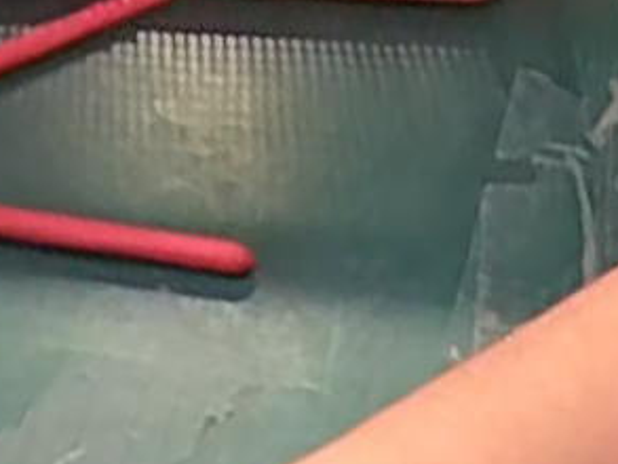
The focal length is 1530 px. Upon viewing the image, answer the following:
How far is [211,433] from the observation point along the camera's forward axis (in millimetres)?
365

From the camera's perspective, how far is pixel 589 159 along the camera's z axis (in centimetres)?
44.3

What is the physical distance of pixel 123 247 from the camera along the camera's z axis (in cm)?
41.1

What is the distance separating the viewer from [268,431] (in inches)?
14.36

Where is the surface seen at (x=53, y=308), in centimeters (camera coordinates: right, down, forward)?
(-6.5, 2.0, 40.0)

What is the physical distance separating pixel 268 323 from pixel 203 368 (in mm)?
22

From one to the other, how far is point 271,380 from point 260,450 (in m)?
0.02

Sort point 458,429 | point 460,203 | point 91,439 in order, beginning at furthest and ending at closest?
point 460,203
point 91,439
point 458,429

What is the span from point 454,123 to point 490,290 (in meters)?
0.07

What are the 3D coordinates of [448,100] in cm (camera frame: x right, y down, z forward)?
(4.3, -4.0, 46.4)

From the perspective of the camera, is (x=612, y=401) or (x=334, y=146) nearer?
(x=612, y=401)

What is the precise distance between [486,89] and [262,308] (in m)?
0.12

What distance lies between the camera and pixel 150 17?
50.7cm

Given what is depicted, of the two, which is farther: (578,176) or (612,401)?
(578,176)

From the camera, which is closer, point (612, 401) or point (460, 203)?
point (612, 401)

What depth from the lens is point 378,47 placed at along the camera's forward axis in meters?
0.49

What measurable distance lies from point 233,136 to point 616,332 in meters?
0.20

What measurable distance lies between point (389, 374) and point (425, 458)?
0.440 ft

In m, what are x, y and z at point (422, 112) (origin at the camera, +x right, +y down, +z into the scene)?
(0.034, -0.036, 0.460)

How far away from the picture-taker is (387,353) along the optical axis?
1.266 feet

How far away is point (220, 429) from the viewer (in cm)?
36.5

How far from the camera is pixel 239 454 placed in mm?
359

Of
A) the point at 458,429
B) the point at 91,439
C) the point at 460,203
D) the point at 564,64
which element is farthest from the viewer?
the point at 564,64
